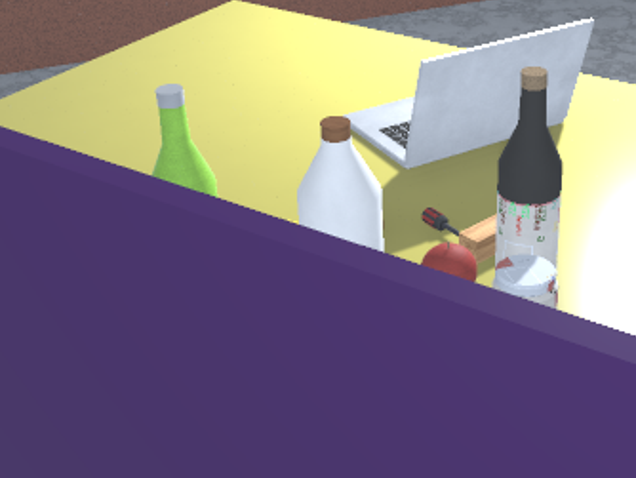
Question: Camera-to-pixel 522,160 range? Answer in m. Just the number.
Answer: 1.22

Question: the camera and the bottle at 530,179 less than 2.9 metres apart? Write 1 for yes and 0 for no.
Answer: 1

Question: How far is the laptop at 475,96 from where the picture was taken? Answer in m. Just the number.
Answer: 1.61

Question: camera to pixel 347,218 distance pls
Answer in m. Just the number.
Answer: 1.08

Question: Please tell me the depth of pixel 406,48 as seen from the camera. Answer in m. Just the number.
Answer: 2.09

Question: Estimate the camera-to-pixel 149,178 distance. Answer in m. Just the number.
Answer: 0.64

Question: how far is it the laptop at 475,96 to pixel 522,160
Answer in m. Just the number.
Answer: 0.42

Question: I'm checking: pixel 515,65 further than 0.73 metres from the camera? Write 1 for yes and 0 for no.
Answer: 1

